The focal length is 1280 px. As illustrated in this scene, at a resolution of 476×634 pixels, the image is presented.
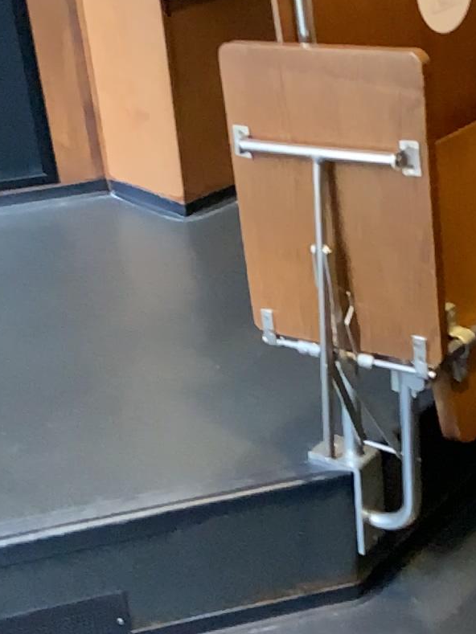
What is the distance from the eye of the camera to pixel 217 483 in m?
1.84

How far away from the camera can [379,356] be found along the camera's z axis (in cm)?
168

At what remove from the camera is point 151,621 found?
74.0 inches

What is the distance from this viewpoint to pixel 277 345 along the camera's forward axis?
198 centimetres

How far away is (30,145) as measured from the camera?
9.42 feet

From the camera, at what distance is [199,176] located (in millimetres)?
2776

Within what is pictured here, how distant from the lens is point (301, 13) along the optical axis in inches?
69.7

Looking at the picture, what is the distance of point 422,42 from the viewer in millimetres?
1840

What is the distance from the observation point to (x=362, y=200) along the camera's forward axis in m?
1.59
